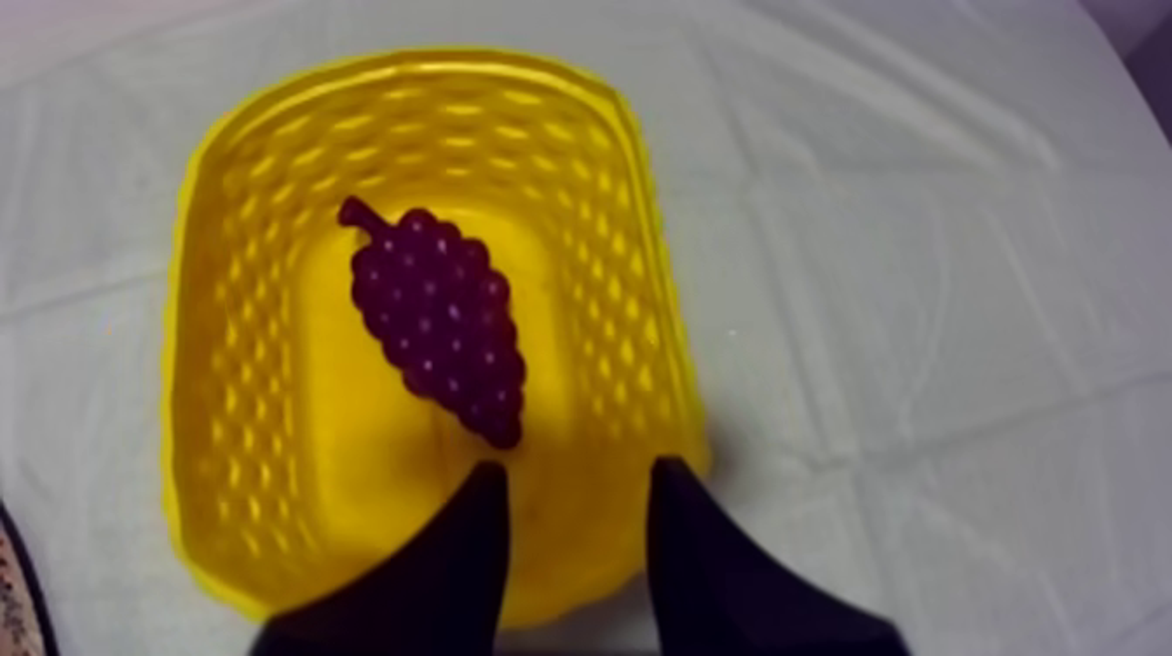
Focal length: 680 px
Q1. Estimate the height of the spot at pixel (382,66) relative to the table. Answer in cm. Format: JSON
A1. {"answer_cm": 9.7}

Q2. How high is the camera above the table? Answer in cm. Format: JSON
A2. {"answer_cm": 30.7}

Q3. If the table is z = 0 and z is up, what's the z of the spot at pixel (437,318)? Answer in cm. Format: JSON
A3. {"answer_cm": 4.5}

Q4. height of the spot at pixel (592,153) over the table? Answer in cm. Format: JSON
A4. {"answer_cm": 6.9}

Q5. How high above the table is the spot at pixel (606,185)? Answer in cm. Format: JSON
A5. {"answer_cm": 6.5}

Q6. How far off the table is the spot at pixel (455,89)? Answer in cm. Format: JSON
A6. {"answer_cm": 8.1}

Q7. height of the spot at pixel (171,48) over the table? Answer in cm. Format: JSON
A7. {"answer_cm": 0.0}

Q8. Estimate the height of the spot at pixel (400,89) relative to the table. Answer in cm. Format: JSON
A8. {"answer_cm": 8.4}

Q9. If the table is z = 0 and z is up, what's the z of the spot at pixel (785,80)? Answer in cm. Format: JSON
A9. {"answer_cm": 0.0}

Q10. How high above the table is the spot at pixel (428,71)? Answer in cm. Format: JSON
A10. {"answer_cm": 9.3}

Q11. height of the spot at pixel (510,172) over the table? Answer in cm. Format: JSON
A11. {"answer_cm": 3.3}

